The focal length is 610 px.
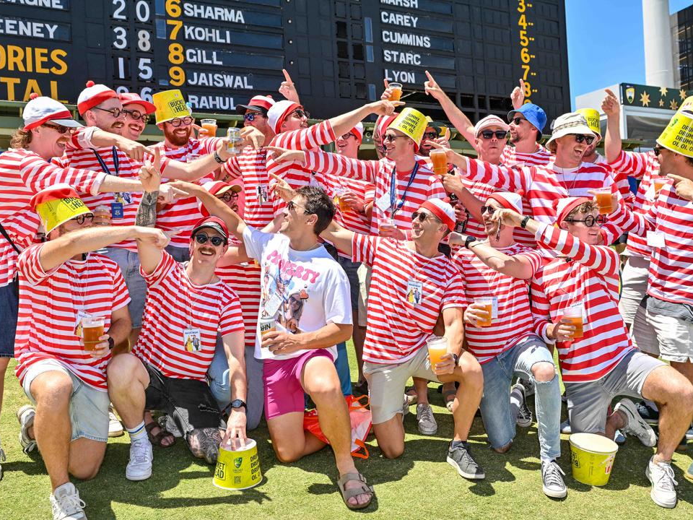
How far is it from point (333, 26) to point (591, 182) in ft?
37.3

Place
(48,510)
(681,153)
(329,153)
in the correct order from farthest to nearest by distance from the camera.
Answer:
(329,153) → (681,153) → (48,510)

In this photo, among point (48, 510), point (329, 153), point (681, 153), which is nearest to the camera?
point (48, 510)

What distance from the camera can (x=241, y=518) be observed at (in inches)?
127

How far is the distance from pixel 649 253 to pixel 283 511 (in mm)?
3197

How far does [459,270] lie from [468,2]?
14098 millimetres

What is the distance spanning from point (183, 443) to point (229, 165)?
229 centimetres

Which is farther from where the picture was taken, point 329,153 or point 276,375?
point 329,153

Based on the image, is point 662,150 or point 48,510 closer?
point 48,510

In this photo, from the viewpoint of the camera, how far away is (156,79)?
529 inches

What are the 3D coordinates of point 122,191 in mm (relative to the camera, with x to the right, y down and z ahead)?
(-1368, -421, 3772)

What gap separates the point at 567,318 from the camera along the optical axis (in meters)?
3.64

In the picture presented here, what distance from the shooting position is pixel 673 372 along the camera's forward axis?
3.55m

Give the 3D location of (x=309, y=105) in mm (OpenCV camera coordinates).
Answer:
(-888, -3727, 14648)

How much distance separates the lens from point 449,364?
3671 millimetres

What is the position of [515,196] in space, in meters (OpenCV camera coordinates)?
(1.23, -0.46, 4.34)

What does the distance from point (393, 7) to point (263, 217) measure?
39.5 ft

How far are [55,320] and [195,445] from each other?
118 centimetres

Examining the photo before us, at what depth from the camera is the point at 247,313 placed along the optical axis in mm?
4895

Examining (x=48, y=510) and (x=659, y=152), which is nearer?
(x=48, y=510)

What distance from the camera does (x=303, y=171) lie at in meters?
4.90

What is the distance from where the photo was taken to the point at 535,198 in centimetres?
459

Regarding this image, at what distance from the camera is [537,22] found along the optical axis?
1719cm
